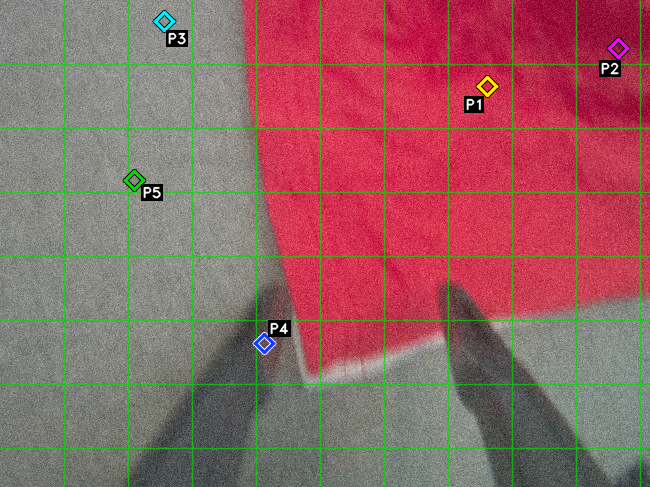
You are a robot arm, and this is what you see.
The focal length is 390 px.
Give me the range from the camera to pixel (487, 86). approximately 157 millimetres
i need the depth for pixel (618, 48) approximately 162 millimetres
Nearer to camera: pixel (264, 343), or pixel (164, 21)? pixel (264, 343)
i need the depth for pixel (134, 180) approximately 122 millimetres
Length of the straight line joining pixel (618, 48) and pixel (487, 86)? approximately 72 millimetres
